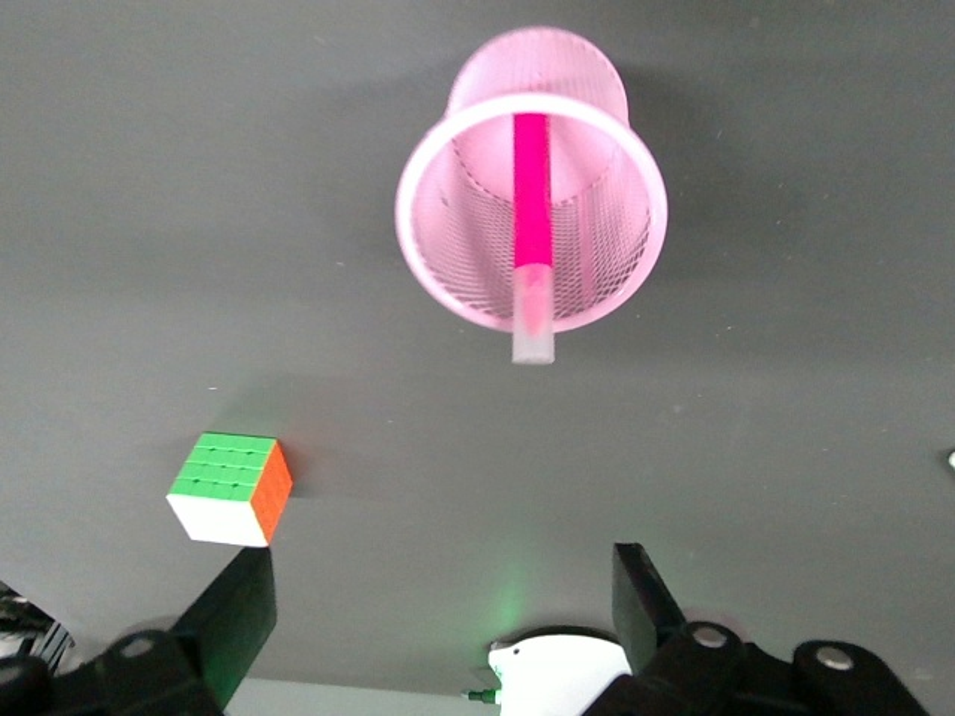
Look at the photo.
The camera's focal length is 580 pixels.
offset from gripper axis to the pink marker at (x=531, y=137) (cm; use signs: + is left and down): -2.9, -14.2
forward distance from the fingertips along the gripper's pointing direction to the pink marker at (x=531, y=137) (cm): 6.4
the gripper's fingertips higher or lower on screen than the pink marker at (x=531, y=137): lower
